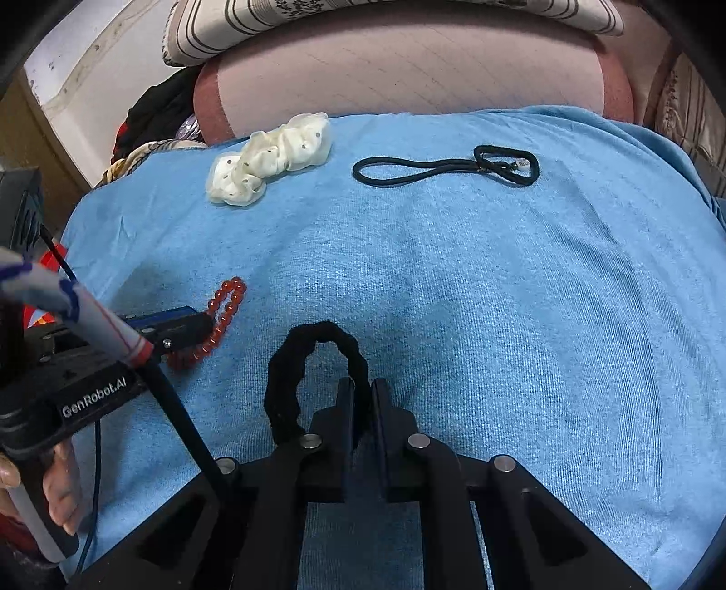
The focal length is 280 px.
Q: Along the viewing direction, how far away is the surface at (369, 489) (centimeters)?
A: Its depth is about 9.8 centimeters.
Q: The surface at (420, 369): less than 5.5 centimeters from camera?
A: No
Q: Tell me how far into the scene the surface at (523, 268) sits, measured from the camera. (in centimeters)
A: Maybe 13.4 centimeters.
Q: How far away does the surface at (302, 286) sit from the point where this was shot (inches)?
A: Close to 6.1 inches.
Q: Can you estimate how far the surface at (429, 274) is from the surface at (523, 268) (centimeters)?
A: My estimate is 5.5 centimeters.
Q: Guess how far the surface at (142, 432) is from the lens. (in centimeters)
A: It's about 12.7 centimeters away.
